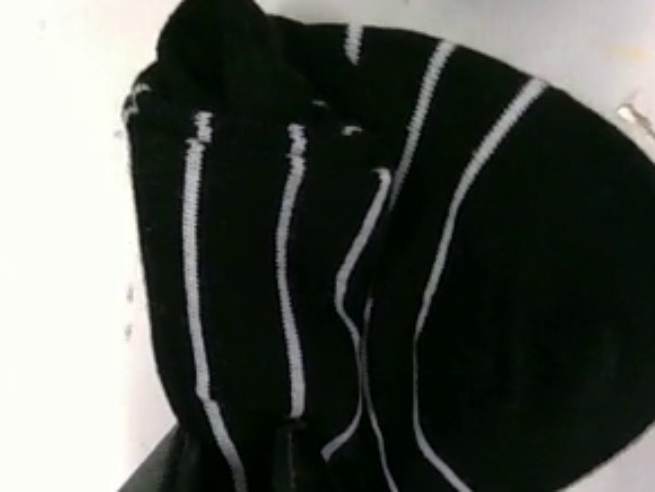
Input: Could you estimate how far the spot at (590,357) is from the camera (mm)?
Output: 132
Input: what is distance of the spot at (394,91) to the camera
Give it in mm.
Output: 126
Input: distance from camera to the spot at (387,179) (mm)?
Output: 118
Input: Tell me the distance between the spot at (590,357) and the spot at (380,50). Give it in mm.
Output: 54
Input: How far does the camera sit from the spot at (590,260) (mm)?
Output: 128
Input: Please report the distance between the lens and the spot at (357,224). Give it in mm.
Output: 119
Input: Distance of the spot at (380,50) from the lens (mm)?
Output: 126
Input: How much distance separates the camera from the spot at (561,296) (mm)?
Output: 130
